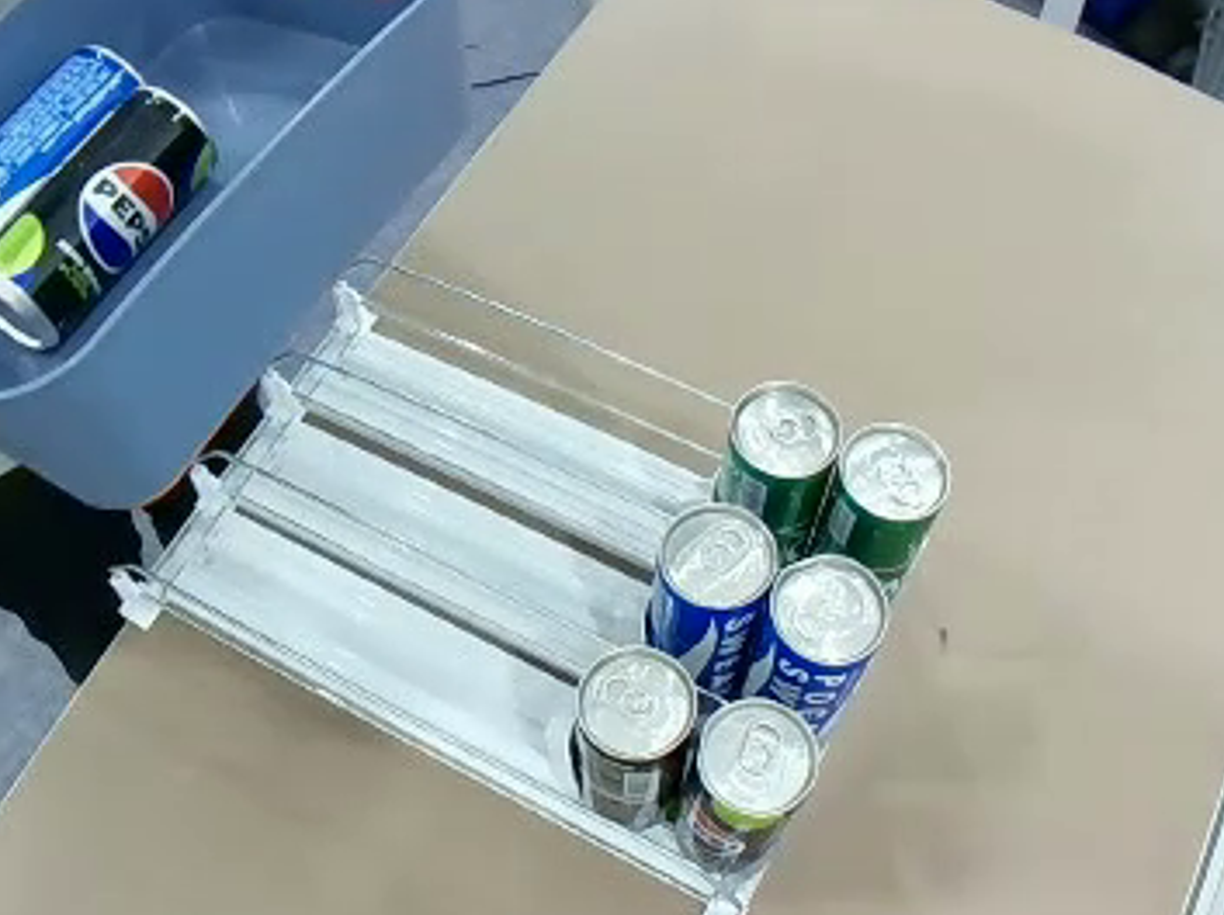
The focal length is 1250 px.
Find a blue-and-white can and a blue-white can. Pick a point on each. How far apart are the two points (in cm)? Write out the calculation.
Blue-and-white can: at (719, 549), depth ≈ 52.6 cm
Blue-white can: at (95, 81), depth ≈ 51.9 cm
Offset across the image ≈ 35.3 cm
Depth offset = 52.6 - 51.9 = 0.7 cm
Total distance = √(offset across the image² + depth offset²) = √(35.3² + 0.7²) = 35.3 cm
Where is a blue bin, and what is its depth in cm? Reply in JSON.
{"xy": [296, 19], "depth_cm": 59.3}
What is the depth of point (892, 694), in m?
0.64
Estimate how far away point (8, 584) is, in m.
0.96
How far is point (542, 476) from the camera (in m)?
0.70
